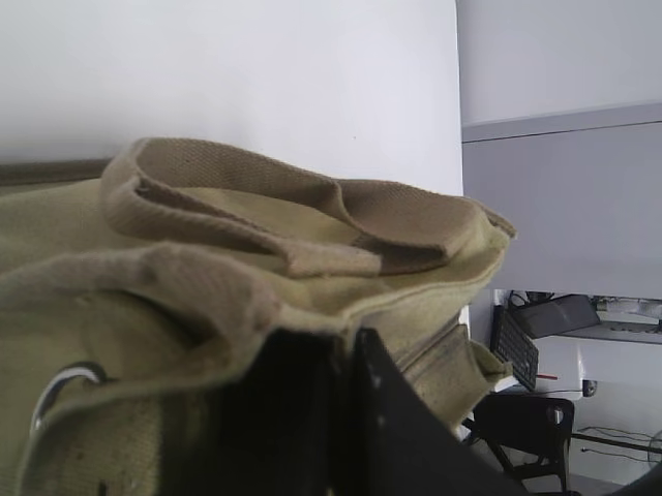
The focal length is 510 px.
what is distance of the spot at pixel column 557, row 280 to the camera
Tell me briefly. Approximately 103.3 cm.
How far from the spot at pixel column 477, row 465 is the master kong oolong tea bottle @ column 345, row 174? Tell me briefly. No master kong oolong tea bottle in view, so I can't say.
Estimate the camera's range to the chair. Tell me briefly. Around 137.4 cm.
